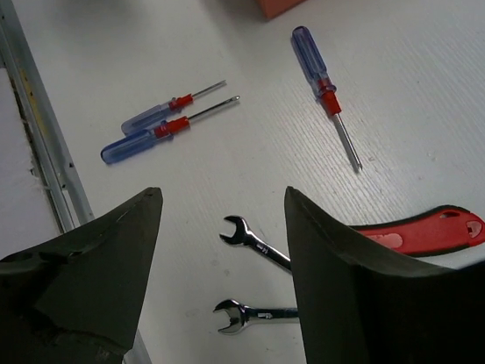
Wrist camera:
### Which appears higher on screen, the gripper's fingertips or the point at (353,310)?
The gripper's fingertips

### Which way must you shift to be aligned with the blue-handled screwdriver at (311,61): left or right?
Right

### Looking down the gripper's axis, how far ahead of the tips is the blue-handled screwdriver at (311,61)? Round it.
0.22 m

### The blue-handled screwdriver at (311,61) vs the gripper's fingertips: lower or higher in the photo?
Higher

